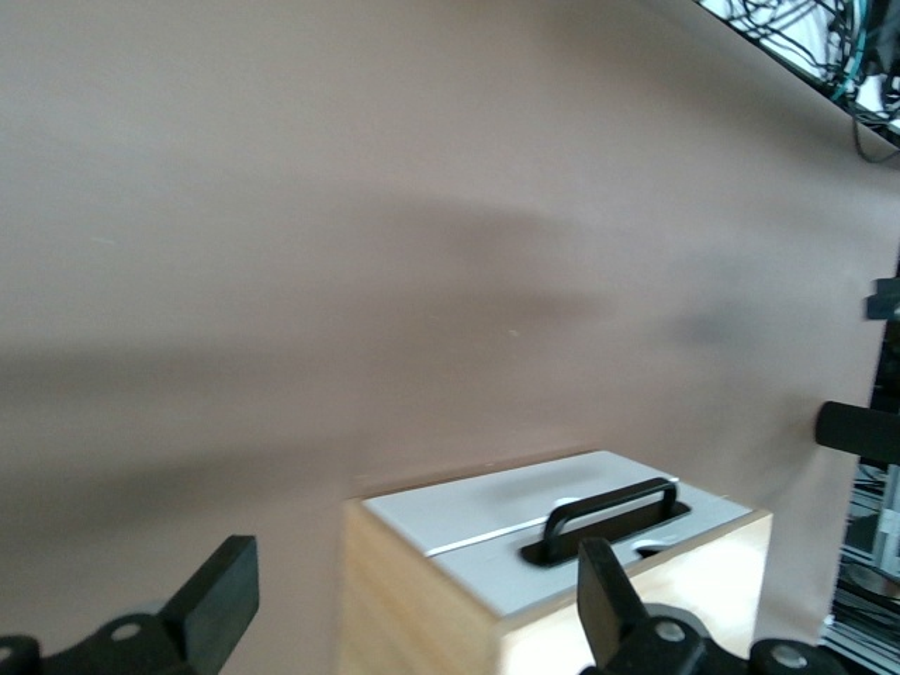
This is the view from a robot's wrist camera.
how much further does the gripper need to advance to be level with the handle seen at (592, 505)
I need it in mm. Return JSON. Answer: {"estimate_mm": 271}
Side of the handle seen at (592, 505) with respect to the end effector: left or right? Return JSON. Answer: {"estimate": "right"}
